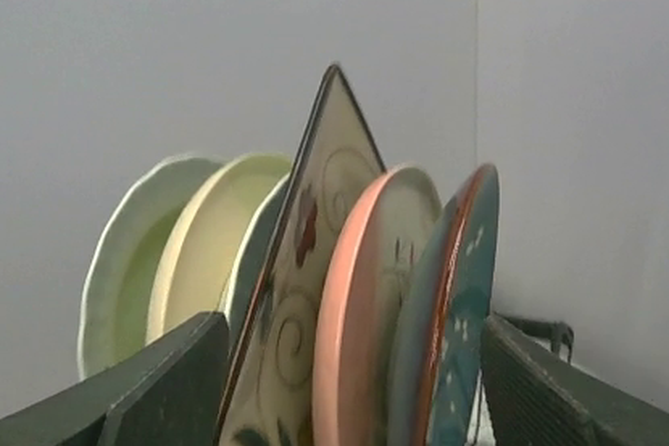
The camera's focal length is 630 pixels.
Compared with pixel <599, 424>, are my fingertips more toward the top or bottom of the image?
Top.

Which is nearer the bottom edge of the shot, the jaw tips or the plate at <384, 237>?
The jaw tips.

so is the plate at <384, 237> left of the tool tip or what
No.

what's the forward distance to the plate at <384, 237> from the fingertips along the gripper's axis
About 130 millimeters.

